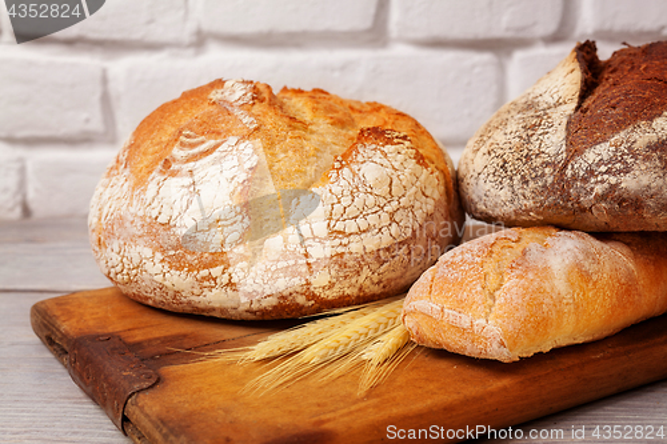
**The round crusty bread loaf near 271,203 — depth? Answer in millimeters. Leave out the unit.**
553

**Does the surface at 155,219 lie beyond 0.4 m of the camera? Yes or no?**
yes

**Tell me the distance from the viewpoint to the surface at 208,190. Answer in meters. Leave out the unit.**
0.554

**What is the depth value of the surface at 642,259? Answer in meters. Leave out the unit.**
0.539

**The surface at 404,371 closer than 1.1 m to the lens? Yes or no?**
yes

